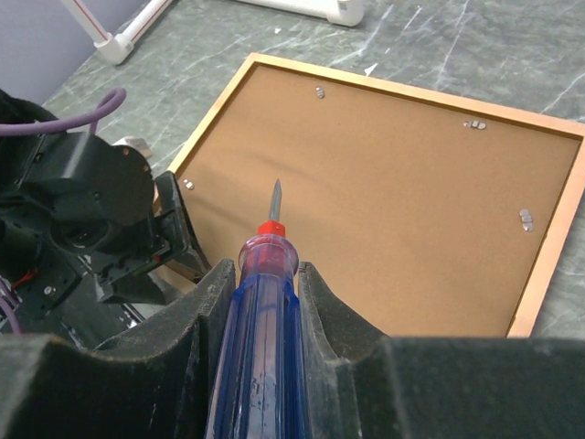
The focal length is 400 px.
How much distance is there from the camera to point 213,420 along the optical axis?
0.09 meters

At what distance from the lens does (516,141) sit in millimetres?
412

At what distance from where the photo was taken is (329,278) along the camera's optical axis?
400 millimetres

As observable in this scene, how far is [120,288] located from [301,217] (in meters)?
0.20

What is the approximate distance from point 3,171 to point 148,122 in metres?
0.36

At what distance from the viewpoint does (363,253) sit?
1.319 feet

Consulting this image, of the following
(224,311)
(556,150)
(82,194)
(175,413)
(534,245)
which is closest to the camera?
(175,413)

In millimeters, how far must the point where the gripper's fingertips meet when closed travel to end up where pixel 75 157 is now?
165

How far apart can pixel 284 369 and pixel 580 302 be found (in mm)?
352

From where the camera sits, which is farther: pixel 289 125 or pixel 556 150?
pixel 289 125

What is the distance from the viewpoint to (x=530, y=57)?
1.524 ft

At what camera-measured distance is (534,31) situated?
0.48m

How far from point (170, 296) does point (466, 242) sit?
31.8 cm

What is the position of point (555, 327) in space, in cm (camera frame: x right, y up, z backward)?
(22.4, -9.2, -34.1)

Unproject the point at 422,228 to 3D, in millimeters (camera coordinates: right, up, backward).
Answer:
(129, -9, -398)

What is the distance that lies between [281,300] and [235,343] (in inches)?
0.87

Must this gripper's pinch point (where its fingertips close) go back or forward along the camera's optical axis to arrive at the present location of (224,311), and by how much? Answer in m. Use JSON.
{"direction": "back", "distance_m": 0.040}

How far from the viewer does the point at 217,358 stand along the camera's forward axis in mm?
96

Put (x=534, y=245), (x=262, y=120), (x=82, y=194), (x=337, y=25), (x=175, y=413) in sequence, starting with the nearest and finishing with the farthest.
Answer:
(x=175, y=413) < (x=82, y=194) < (x=534, y=245) < (x=262, y=120) < (x=337, y=25)

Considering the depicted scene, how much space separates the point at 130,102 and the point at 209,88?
141mm

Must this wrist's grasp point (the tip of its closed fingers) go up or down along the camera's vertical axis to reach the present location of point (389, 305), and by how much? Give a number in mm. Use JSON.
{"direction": "down", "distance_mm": 62}

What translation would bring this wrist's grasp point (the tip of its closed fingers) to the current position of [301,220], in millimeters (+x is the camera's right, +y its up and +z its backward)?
(19, 17, -288)

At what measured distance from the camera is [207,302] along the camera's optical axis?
0.322 feet

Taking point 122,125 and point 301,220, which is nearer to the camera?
point 301,220

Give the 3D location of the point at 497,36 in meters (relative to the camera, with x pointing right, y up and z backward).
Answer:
(0.253, 0.226, -0.491)

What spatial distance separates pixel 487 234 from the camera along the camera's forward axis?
37.9cm
